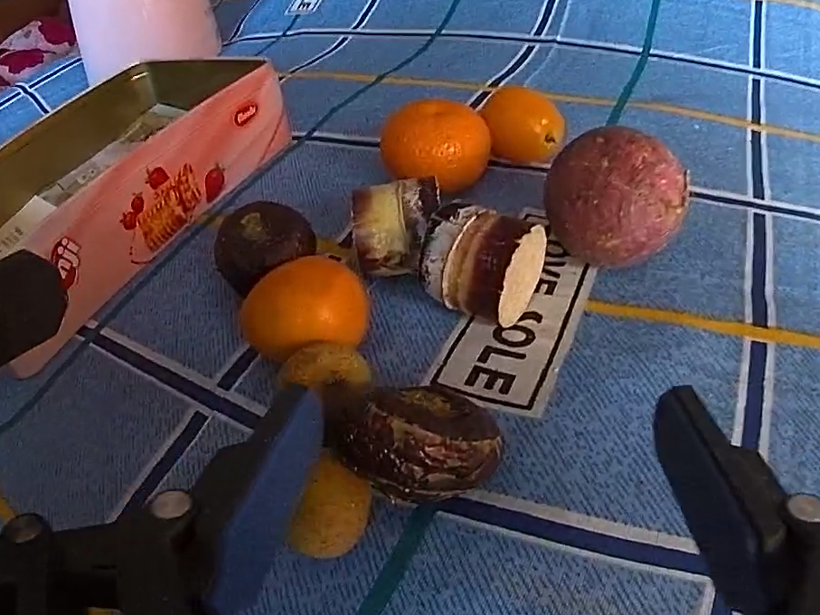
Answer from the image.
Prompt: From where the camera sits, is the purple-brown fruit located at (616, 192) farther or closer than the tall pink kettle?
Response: closer

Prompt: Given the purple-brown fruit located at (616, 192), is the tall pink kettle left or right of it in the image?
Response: left

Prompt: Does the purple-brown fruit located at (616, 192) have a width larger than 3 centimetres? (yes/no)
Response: yes

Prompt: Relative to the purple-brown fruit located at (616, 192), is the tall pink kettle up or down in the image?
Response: up

